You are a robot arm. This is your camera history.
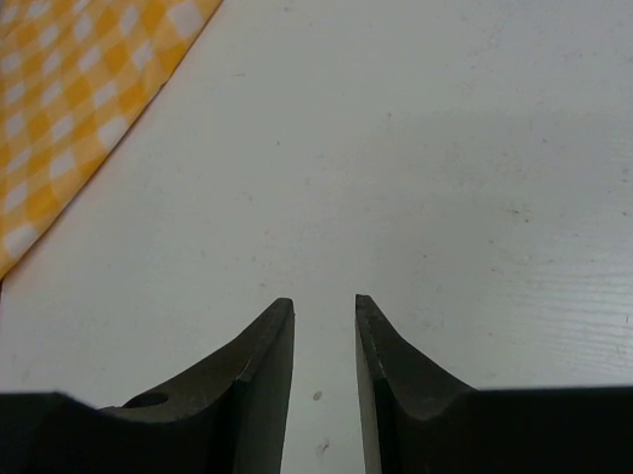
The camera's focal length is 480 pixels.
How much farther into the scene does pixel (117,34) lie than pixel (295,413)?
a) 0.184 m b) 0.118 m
a
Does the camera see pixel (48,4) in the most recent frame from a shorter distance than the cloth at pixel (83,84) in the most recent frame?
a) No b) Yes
a
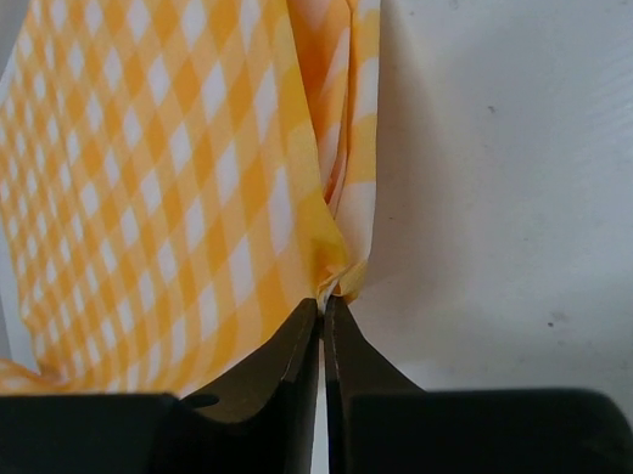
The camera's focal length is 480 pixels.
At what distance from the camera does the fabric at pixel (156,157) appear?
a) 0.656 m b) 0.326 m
b
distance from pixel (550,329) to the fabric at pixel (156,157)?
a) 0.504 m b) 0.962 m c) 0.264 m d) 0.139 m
c
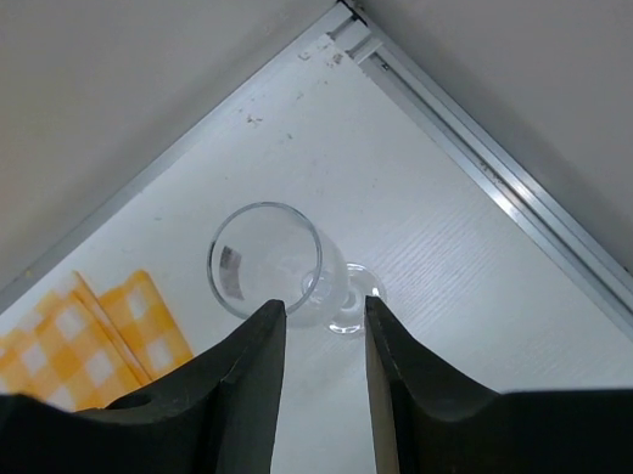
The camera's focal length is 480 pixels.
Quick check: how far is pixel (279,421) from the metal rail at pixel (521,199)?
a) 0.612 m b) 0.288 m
b
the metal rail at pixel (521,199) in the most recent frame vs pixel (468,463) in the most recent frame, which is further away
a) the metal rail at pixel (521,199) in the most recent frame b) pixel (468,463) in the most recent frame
a
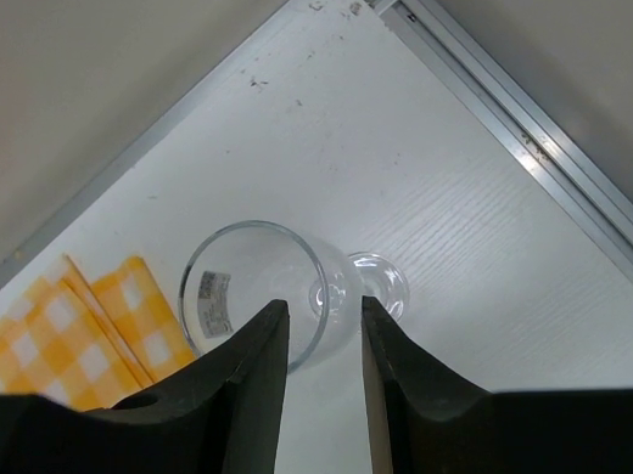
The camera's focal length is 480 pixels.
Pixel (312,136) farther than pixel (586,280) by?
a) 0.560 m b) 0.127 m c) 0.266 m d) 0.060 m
d
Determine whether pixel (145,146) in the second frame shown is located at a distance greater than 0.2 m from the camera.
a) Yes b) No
a
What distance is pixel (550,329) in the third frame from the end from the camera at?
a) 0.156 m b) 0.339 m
a
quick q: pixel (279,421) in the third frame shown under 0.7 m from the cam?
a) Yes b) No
a
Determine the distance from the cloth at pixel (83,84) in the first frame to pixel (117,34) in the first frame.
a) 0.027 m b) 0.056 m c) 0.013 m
b
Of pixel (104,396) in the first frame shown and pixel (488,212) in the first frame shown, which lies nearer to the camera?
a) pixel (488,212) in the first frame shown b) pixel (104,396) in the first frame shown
a
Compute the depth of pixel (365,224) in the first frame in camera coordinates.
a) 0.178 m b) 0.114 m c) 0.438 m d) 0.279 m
d
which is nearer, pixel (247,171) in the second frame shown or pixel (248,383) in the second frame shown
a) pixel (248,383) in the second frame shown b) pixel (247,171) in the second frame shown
a
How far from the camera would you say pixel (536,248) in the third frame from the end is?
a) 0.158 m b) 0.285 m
a
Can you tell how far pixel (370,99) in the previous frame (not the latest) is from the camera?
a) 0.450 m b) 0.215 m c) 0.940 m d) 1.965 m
a
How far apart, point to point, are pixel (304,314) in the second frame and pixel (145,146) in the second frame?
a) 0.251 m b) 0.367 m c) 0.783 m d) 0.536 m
a
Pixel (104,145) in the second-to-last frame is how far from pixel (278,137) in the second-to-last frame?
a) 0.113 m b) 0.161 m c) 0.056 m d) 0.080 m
b
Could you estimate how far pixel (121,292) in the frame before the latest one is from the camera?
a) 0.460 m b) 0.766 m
a
